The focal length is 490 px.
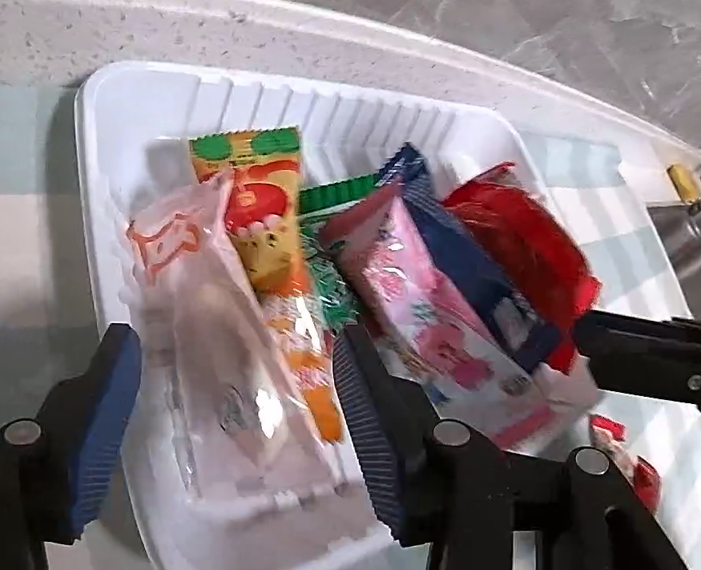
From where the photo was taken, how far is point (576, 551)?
0.061 meters

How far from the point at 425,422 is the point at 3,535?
0.232 ft

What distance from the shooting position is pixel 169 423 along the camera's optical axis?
0.176 m

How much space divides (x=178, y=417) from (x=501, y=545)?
0.483 ft

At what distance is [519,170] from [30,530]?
1.232 feet

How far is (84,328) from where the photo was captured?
6.86 inches

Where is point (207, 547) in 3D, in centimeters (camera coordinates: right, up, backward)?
(-4.5, -9.7, -15.7)

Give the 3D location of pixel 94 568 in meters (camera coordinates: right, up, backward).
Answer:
(-0.085, -0.108, -0.143)

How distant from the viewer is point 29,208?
0.173m

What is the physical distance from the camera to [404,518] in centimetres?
7.2

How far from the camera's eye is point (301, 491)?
189mm

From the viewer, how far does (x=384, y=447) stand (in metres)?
0.086

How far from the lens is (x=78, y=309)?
175mm

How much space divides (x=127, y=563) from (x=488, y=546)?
149mm

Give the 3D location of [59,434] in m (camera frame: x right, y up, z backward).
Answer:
(-0.047, -0.027, -0.071)

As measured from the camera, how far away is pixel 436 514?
7.2cm

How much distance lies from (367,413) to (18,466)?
0.209ft
